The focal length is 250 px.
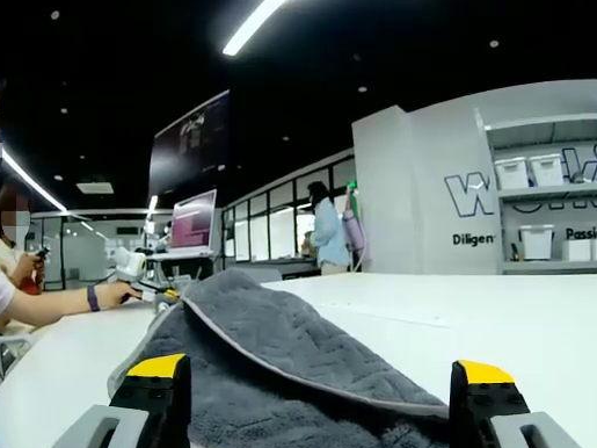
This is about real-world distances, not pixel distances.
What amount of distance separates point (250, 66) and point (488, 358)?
2.865 metres

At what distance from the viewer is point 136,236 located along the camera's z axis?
5.113 m

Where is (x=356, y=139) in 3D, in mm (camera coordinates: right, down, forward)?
(746, -1129, 3076)

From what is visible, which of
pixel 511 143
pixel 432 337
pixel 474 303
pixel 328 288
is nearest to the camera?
pixel 432 337

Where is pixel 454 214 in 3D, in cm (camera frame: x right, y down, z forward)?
(163.8, -14.4, 222.6)

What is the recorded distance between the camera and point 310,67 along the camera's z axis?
2297mm

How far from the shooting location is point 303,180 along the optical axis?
4.921 m

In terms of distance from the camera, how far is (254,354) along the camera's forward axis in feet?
0.608

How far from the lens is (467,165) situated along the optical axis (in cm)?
211.5

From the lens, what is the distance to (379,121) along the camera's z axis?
9.288 feet

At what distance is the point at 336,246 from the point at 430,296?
175.9cm

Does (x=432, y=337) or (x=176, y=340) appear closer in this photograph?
(x=176, y=340)

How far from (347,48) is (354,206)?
179.1 cm

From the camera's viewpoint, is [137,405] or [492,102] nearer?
[137,405]

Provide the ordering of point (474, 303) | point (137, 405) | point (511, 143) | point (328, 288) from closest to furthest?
point (137, 405) → point (474, 303) → point (328, 288) → point (511, 143)

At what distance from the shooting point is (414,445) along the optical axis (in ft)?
0.254

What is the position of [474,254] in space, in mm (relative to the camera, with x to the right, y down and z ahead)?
(1794, 269, 2039)

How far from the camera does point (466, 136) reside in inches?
82.83

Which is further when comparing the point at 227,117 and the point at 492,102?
the point at 492,102

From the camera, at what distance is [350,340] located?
0.640 feet

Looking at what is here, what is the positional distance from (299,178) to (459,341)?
192.07 inches

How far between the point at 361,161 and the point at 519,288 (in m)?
2.767

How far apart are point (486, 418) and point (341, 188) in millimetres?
4259
